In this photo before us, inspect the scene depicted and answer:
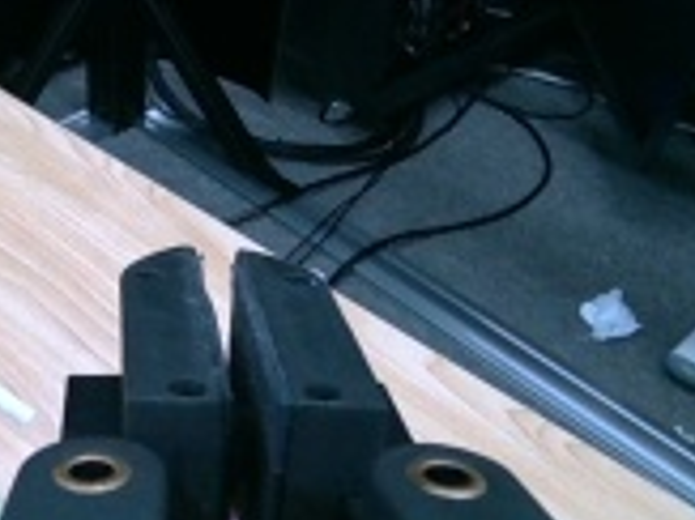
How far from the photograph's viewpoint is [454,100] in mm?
1959

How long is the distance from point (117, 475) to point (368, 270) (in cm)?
148.3

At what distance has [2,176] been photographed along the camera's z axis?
0.56 meters

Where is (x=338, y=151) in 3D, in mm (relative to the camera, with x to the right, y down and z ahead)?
(-24, -197, 1739)

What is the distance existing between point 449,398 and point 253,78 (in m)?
1.42

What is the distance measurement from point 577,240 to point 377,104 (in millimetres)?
421

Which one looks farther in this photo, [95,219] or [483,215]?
[483,215]

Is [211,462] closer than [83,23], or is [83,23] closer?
[211,462]

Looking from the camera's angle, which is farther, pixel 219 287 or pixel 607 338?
pixel 607 338

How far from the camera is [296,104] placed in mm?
1850

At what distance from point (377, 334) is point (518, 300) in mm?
1076

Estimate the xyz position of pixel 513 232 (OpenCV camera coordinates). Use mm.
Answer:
(268, -45, 1674)

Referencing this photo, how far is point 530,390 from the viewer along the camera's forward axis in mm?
1383

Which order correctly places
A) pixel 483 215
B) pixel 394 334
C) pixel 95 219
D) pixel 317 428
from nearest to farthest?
pixel 317 428 < pixel 394 334 < pixel 95 219 < pixel 483 215

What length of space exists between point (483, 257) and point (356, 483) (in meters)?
1.55

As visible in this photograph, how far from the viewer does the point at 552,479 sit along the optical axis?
44.9 cm

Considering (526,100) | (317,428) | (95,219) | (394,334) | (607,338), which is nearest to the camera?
(317,428)

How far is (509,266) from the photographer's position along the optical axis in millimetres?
1605

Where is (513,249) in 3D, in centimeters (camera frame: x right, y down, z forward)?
(26.3, -1.6, 163.7)

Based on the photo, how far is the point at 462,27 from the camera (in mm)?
1907

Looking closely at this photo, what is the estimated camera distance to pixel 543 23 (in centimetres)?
201.2

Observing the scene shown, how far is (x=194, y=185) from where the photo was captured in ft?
5.43
